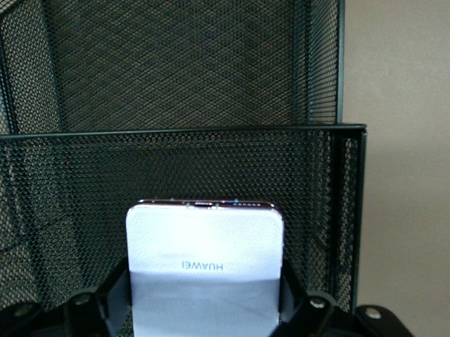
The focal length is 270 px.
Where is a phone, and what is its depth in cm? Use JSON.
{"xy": [205, 259], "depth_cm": 12.9}
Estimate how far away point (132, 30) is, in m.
0.263
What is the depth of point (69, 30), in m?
0.264
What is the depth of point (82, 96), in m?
0.276
